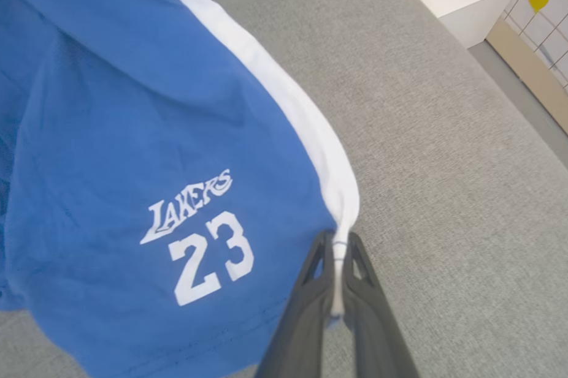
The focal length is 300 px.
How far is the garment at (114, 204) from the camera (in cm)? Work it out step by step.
Actual span: about 16.4 cm
Edge pixels: (22, 304), (260, 46)
Apparent span = sqrt((260 - 22)^2 + (304 - 46)^2) = 351 px
Depth = focal length * actual span / apparent span = 300 * 16.4 / 351 = 14.0 cm
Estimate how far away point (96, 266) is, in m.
0.145
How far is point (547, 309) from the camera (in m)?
0.180
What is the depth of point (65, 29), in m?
0.156
